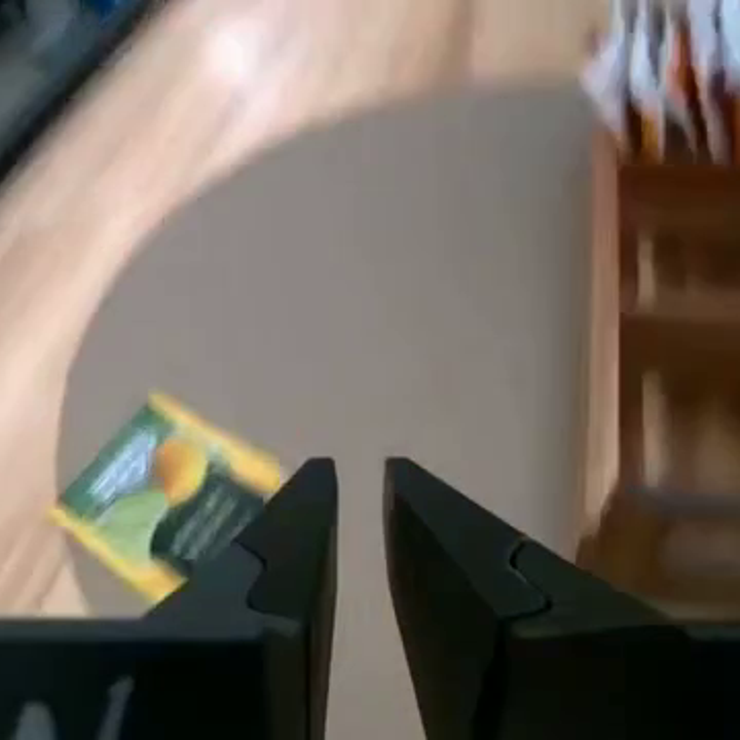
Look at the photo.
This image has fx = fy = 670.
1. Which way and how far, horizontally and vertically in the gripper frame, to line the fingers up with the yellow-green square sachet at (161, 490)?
left: 2.5 inches, down: 2.9 inches
